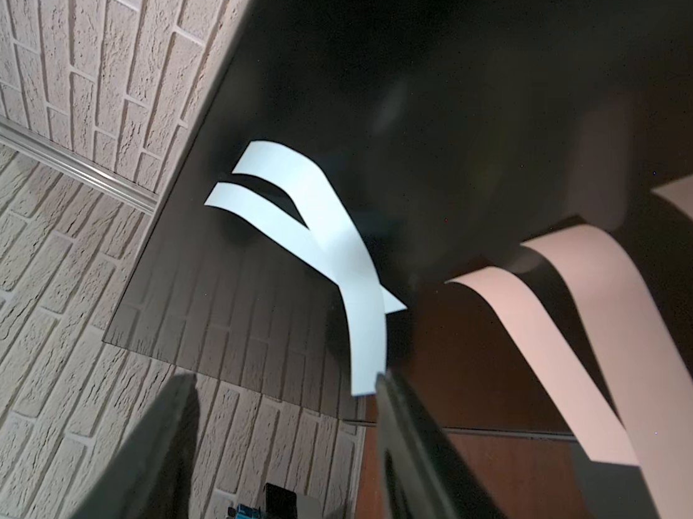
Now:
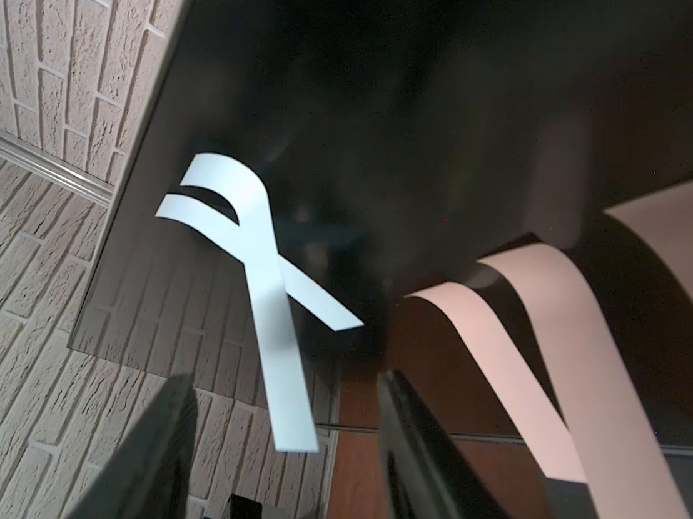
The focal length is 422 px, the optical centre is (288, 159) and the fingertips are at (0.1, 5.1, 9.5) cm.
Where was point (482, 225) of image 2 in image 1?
[523, 209]
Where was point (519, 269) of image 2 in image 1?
[563, 251]
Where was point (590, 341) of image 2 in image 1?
[637, 321]
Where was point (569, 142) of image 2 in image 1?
[610, 126]
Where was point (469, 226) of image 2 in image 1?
[507, 211]
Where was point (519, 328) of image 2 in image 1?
[562, 311]
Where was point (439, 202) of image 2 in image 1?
[469, 194]
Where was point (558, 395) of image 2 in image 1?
[606, 378]
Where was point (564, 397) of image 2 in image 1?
[612, 380]
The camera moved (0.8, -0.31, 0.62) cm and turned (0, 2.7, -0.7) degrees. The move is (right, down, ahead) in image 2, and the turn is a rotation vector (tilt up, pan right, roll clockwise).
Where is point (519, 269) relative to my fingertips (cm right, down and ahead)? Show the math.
Match in image 1: (563, 251)
Lens distortion: small, but non-square pixels can throw off triangulation
Depth by eye: about 11.5 cm
Right of the camera: about 6.3 cm
Down from the camera: about 2.8 cm
Offset = (right, down, depth) - fingertips = (6.3, 2.8, 11.5) - (0.1, 5.1, 9.5) = (6.2, -2.3, 2.0) cm
Between the fingers? no
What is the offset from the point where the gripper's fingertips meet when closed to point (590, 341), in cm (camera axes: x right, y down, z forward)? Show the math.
Match in image 1: (637, 321)
Lens distortion: small
Corrected for the turn = (637, 321) rotated by (0, -2.7, 0.7) degrees = (603, 319)
Shift in y = 319 - 341 = -22 px
Pixels from centre = 319 - 159 = 160 px
Depth = (focal length * move down - pixels from centre * move ahead) / shift = (422 * (-0.31) - 160 * 0.62) / (-22) = (-130.82 - 99.2) / (-22) = -230.02 / (-22) = 10.5 cm
Right of the camera: about 7.5 cm
Down from the camera: about 4.3 cm
Offset = (right, down, depth) - fingertips = (7.5, 4.3, 10.5) - (0.1, 5.1, 9.5) = (7.4, -0.8, 1.0) cm
Between the fingers? no
